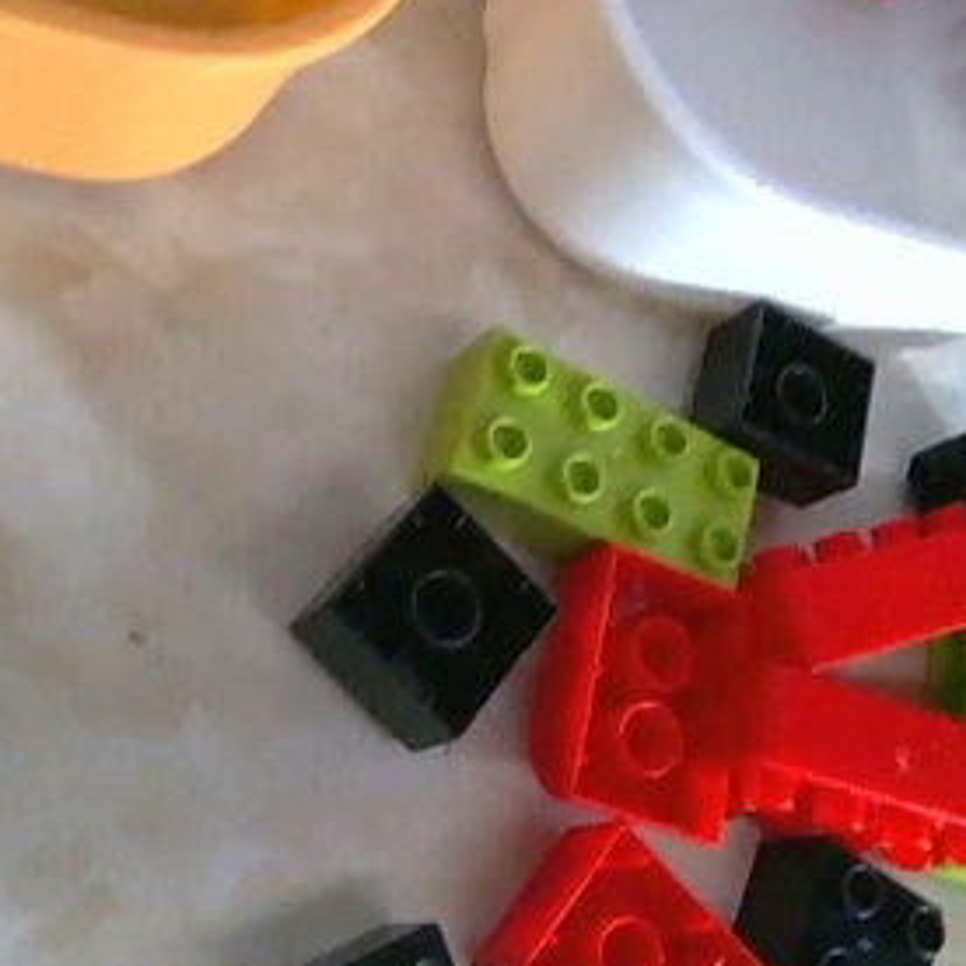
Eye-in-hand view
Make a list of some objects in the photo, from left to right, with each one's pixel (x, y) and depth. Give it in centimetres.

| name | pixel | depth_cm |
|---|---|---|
| black toy brick | [432, 617] | 23.3 |
| lime green toy brick | [561, 456] | 25.9 |
| red toy brick | [621, 698] | 24.7 |
| black toy brick | [775, 386] | 28.5 |

